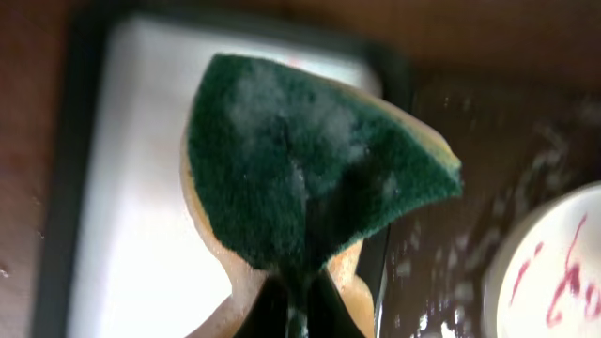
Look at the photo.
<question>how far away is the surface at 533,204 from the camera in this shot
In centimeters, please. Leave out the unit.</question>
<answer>24.1</answer>
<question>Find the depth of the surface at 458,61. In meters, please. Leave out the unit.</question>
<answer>0.227</answer>
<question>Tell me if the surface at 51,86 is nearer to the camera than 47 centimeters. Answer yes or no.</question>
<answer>yes</answer>
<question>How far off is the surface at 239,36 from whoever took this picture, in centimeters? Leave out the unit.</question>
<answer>19.5</answer>
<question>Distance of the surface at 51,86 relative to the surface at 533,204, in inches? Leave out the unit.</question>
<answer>14.1</answer>
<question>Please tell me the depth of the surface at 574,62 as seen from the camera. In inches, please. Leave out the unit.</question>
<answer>9.4</answer>
